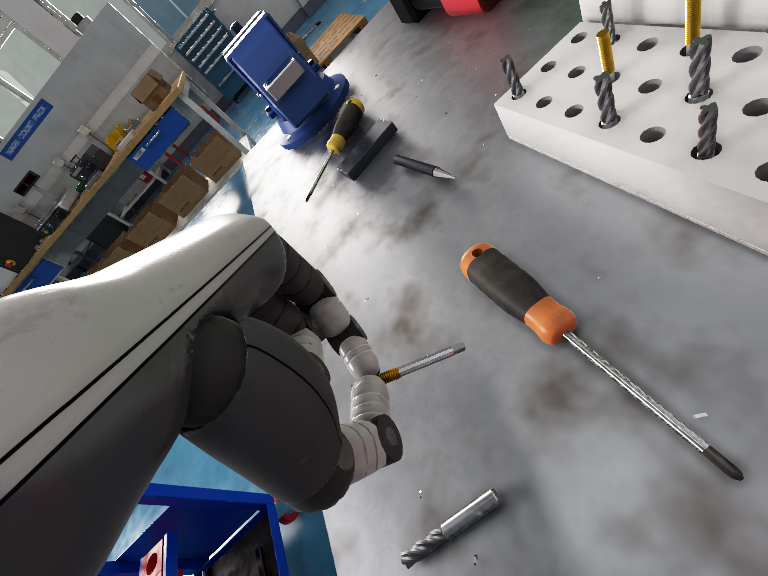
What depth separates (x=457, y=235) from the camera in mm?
350

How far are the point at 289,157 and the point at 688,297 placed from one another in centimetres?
70.2

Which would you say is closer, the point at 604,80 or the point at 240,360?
the point at 240,360

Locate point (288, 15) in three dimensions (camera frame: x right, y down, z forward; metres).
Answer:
(-1.420, -4.052, 5.231)

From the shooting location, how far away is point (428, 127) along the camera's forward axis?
476 mm

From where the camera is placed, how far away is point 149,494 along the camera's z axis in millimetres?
869

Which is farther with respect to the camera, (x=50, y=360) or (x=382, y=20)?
(x=382, y=20)

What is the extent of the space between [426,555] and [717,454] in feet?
0.566

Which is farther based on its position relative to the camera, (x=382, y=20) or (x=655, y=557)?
(x=382, y=20)

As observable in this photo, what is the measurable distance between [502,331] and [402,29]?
27.64 inches

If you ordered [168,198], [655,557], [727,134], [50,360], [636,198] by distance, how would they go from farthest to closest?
[168,198] → [636,198] → [727,134] → [655,557] → [50,360]

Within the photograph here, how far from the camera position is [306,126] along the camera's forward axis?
0.705m

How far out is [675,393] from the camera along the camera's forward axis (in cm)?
19.6

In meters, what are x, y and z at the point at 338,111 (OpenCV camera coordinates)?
(-0.090, -0.349, 0.696)

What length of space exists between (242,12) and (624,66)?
645.2cm

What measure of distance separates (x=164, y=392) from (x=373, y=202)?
0.414 m

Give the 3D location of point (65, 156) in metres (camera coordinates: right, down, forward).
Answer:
(-2.700, -1.115, 2.982)

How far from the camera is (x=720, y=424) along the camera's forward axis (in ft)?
0.592

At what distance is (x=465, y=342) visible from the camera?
28.8cm

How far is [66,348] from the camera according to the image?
6.8 centimetres

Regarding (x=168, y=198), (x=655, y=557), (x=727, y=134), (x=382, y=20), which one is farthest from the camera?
(x=168, y=198)

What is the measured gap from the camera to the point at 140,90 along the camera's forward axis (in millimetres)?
2487

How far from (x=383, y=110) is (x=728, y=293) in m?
0.519
